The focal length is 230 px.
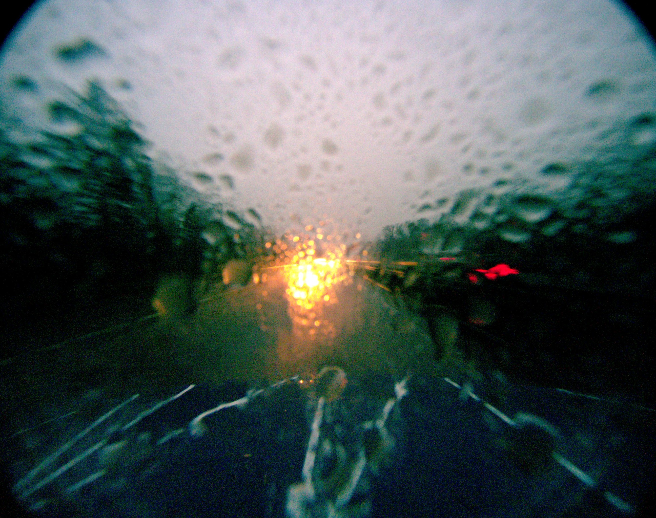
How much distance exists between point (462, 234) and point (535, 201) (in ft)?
81.9

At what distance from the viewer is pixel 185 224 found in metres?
40.5

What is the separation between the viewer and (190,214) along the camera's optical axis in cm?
4016

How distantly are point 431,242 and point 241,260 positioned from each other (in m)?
55.5

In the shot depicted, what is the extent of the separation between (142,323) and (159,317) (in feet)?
2.17

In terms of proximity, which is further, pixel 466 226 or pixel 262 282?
pixel 466 226

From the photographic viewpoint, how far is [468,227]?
61.3 m

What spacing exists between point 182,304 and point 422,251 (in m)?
75.1

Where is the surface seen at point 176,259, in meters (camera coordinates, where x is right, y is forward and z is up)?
(-27.28, 41.16, 0.34)

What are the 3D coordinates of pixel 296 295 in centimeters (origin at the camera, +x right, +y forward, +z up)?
(-160, 1121, -165)

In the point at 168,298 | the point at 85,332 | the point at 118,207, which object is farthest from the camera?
the point at 118,207

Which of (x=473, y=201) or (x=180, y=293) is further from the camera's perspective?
(x=473, y=201)

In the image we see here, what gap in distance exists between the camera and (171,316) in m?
7.44

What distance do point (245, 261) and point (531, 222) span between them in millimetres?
51065

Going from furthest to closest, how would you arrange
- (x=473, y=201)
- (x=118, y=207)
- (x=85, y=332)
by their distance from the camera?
(x=473, y=201), (x=118, y=207), (x=85, y=332)

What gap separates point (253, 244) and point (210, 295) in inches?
1308

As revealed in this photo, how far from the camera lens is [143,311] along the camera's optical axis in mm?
8548

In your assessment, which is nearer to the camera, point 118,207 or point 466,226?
point 118,207

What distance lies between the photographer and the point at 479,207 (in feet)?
195

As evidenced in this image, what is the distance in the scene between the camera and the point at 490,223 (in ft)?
150

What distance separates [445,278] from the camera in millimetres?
8860

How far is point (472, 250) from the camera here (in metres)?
18.2

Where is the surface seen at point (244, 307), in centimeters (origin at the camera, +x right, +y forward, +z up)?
(-317, 857, -170)
